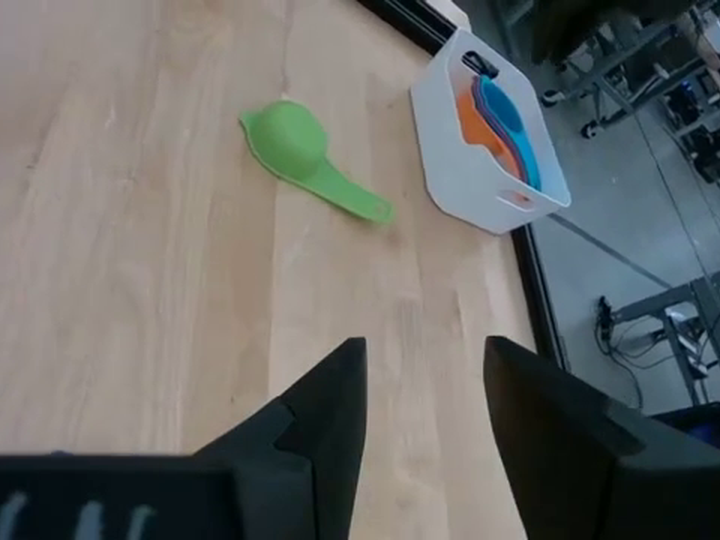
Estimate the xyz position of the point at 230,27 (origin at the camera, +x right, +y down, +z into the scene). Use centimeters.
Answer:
(-10.3, -19.4, 39.2)

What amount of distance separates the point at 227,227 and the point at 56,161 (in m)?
0.096

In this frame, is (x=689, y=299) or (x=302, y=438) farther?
(x=689, y=299)

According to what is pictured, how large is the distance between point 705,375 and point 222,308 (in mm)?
2838

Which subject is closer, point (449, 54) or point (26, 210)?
point (26, 210)

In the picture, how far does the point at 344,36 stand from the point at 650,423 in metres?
0.506

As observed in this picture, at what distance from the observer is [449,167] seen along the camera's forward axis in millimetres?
450

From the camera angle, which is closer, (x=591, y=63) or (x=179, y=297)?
(x=179, y=297)

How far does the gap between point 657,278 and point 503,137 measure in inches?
139.30

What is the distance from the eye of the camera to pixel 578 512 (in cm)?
6.5

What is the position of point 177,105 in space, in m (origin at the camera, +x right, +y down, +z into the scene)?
(-0.120, -0.109, 0.326)

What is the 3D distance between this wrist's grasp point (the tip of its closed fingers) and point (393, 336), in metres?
0.257

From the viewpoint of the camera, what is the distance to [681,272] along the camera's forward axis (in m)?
3.810

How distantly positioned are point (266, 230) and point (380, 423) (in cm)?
15.0

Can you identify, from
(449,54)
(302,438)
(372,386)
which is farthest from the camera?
(449,54)

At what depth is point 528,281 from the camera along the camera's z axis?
51.4cm

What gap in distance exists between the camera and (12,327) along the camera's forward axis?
21.8 cm

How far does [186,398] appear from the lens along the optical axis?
252 mm

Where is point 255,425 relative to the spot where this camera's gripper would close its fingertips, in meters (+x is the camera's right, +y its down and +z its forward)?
(-0.028, 0.002, -0.042)

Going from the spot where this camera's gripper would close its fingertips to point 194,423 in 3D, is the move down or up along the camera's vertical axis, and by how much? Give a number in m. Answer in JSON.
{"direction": "down", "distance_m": 0.059}

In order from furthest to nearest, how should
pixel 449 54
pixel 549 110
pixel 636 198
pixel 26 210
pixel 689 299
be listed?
pixel 636 198, pixel 549 110, pixel 689 299, pixel 449 54, pixel 26 210

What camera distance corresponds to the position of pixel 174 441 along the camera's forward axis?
0.787ft

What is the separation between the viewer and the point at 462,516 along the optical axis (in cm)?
33.2

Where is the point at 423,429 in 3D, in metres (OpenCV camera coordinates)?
(0.046, 0.114, 0.344)

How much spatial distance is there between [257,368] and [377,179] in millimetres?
215

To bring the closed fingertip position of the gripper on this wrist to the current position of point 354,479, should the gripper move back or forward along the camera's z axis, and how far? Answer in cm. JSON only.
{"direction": "back", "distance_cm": 2.0}

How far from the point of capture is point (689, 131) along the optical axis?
4.762 m
